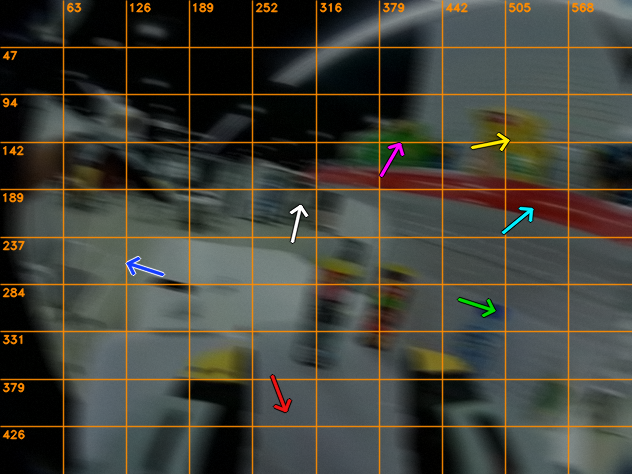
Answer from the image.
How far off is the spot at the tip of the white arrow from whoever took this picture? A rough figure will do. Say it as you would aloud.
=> Seven thousand three hundred thirty-seven millimetres
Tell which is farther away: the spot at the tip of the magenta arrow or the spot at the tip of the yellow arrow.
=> The spot at the tip of the magenta arrow
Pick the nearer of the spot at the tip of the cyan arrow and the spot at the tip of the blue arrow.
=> The spot at the tip of the cyan arrow
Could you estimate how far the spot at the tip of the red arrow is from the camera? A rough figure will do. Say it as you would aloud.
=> Two hundred ninety millimetres
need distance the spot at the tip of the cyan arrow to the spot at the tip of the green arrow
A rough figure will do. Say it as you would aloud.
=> Two hundred seventy-two millimetres
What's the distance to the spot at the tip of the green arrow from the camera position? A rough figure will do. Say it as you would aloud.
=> Three hundred thirty-one millimetres
